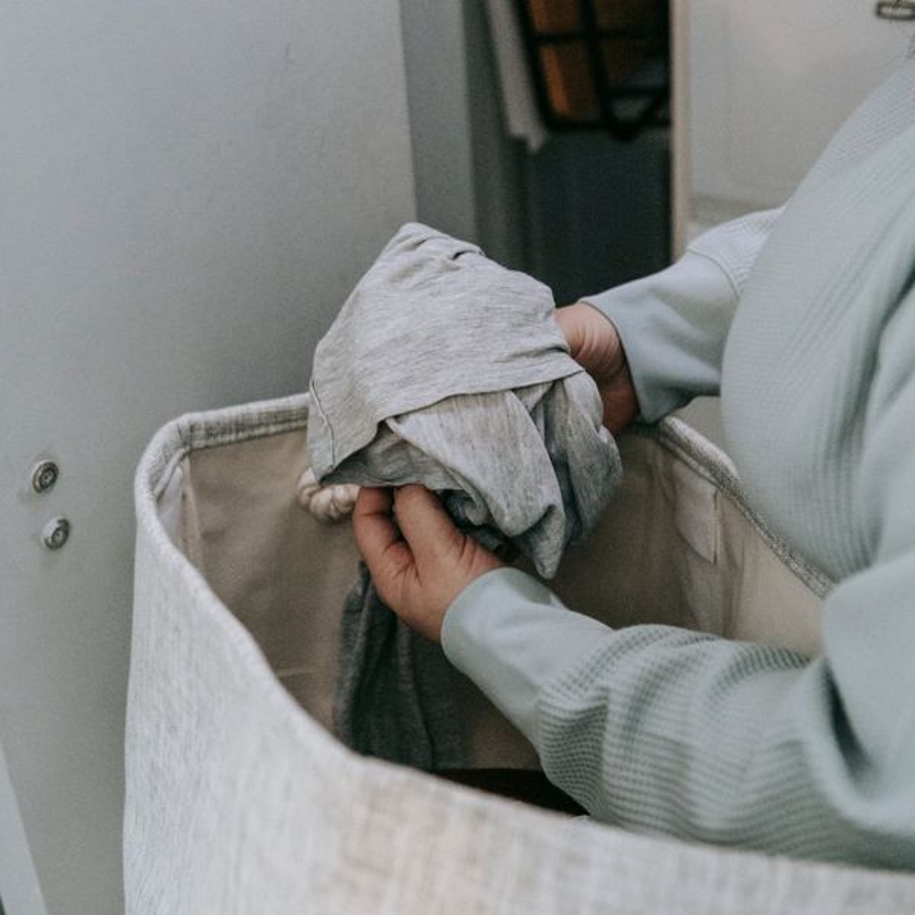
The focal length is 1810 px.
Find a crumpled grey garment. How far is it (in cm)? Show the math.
Pixel: (455, 433)
Edges: (409, 763), (473, 246)
Size in the image = sqrt((473 - 409)^2 + (763 - 246)^2) = 521 px
Actual size: about 37.0 cm
Depth = focal length * actual size / size in the image = 1810 * 37.0 / 521 = 128.5 cm
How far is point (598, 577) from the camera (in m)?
1.498
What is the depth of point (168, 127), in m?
1.323
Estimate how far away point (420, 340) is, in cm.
126.0
